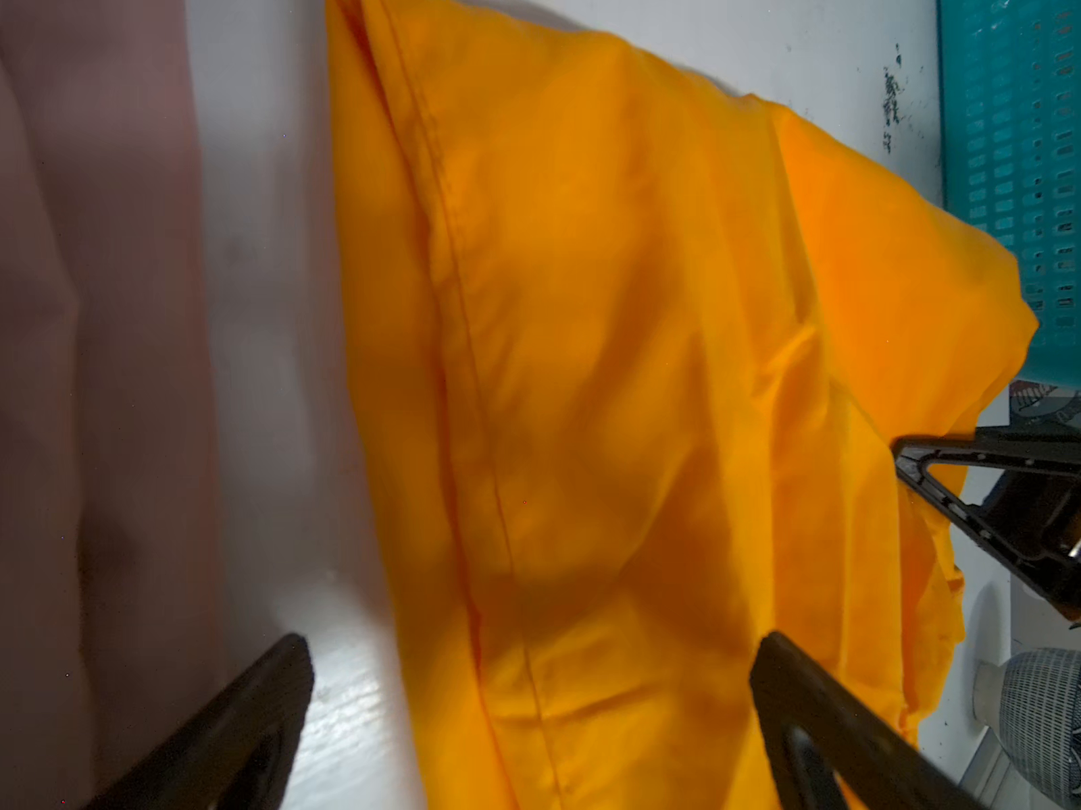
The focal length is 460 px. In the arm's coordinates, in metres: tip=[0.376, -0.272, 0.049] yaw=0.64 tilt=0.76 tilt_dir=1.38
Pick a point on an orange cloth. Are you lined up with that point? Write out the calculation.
Orange cloth: at (661, 308)
Going straight down, the gripper lands at: (500, 638)
Gap right in the picture ≈ 0.041 m
Gap up in the picture ≈ 0.072 m
Picture right, in the arm's axes = (cos(yaw), sin(yaw)) = (cos(0.64), sin(0.64)) = (0.802, 0.597)
Picture up, in the arm's axes = (-sin(yaw), cos(yaw)) = (-0.597, 0.802)
Move = gap right × picture right + gap up × picture up = 0.041 × (0.802, 0.597) + 0.072 × (-0.597, 0.802) = (-0.010, 0.082) m
Target = tip + move = (0.376, -0.272) + (-0.010, 0.082) = (0.366, -0.190) m
Length of the move = √((-0.010)² + 0.082²) = 0.083 m
Lined up (within 0.02 m)? 0.083 ≥ 0.02, so no
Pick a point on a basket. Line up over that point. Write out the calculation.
Basket: at (1061, 130)
Going straight down, the gripper lands at: (500, 638)
Gap right in the picture ≈ 0.361 m
Gap up in the picture ≈ 0.200 m
Picture right, in the arm's axes = (cos(yaw), sin(yaw)) = (cos(0.64), sin(0.64)) = (0.802, 0.597)
Picture up, in the arm's axes = (-sin(yaw), cos(yaw)) = (-0.597, 0.802)
Move = gap right × picture right + gap up × picture up = 0.361 × (0.802, 0.597) + 0.200 × (-0.597, 0.802) = (0.170, 0.376) m
Target = tip + move = (0.376, -0.272) + (0.170, 0.376) = (0.546, 0.104) m
Length of the move = √(0.170² + 0.376²) = 0.413 m
Lined up before the move (within 0.02 m)? 0.413 ≥ 0.02, so no
